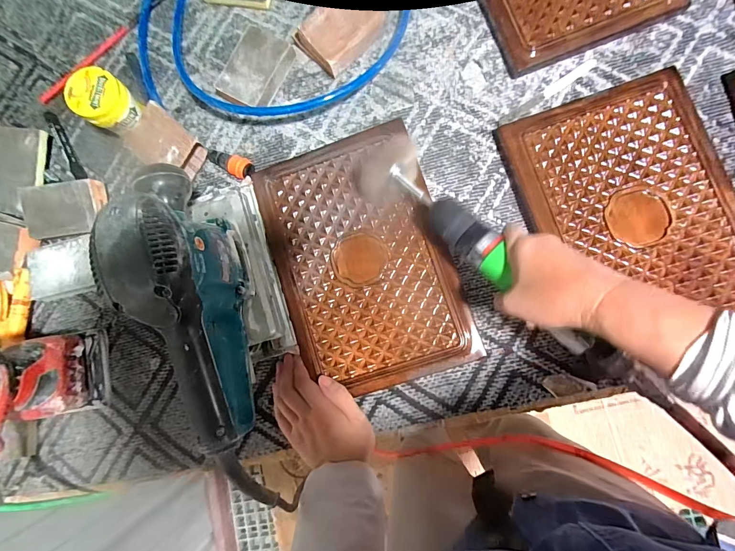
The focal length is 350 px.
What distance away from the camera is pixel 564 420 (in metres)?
1.161

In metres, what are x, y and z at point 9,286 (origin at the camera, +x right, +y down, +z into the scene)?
(-0.508, 0.015, 0.497)

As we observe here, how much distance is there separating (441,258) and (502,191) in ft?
0.387

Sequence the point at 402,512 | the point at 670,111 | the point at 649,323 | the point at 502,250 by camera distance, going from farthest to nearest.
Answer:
the point at 402,512
the point at 670,111
the point at 502,250
the point at 649,323

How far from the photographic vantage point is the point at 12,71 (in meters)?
0.543

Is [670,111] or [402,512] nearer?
[670,111]

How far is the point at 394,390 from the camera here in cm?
42.5

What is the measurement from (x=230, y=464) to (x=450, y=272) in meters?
0.297

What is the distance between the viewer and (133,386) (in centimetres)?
47.5

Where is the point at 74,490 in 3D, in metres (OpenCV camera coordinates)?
(-0.397, 0.292, 0.474)

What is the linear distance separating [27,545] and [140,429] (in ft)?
1.733

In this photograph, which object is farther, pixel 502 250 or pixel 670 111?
pixel 670 111

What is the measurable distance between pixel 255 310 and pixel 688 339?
37.4cm

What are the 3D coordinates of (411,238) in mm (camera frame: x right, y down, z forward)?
(53, -45, 422)

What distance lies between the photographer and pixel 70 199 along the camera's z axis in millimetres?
465

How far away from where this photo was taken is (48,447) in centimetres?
48.5

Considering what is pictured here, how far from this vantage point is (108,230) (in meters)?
0.283

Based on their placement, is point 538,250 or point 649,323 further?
point 538,250

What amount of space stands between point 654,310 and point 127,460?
23.61 inches

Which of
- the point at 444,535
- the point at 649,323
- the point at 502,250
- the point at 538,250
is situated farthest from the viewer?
the point at 444,535

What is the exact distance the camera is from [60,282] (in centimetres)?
47.7

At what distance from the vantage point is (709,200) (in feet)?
1.269

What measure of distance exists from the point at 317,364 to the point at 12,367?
333 mm
